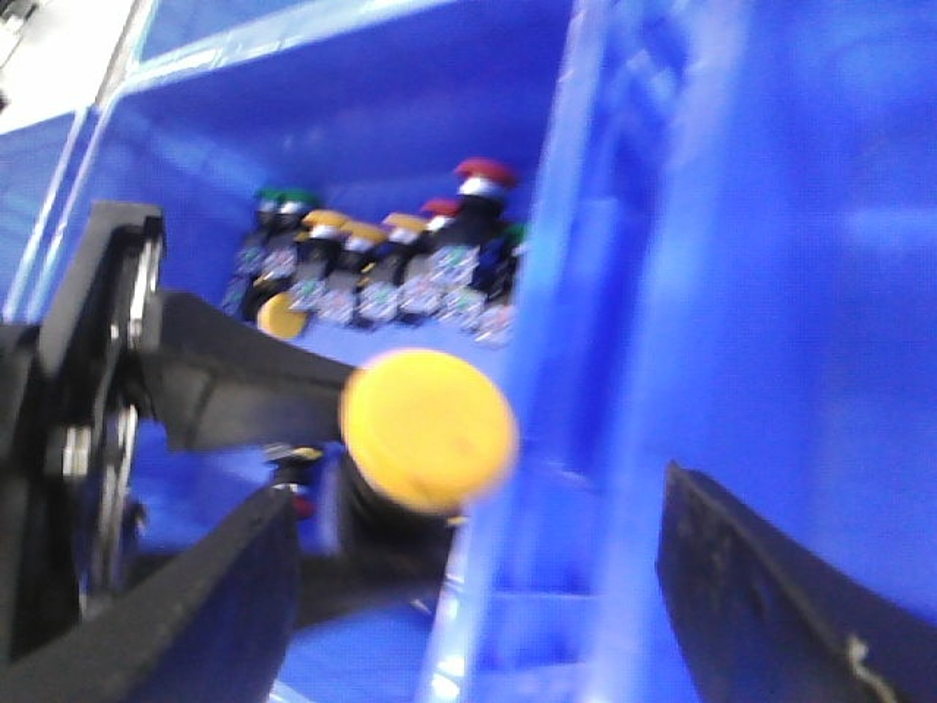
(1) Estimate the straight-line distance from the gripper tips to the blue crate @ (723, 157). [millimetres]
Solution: 166
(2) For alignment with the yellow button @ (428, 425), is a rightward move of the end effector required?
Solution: no
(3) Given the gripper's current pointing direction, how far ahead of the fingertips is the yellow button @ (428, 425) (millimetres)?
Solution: 44
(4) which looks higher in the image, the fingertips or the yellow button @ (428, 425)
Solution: the yellow button @ (428, 425)
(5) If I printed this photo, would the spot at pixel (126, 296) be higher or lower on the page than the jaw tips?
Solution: higher
